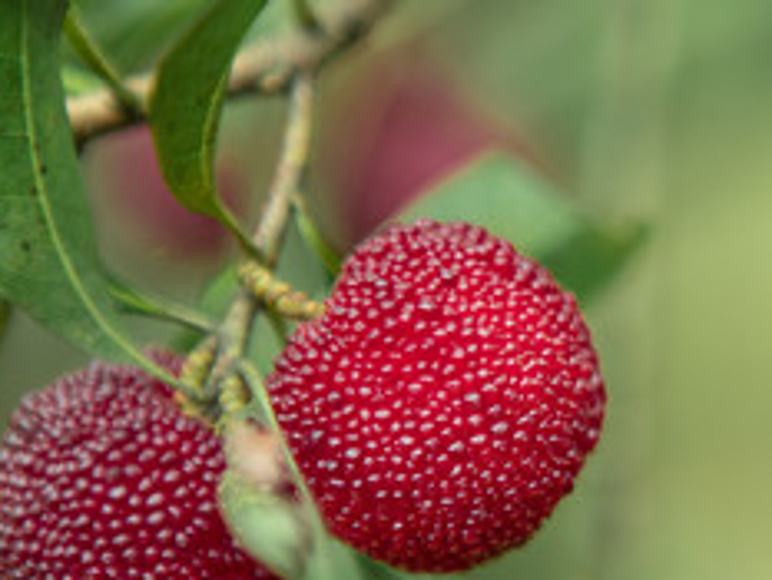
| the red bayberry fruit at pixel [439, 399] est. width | 1 inch |
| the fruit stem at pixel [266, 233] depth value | 8 inches |
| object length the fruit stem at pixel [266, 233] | 1 inch |
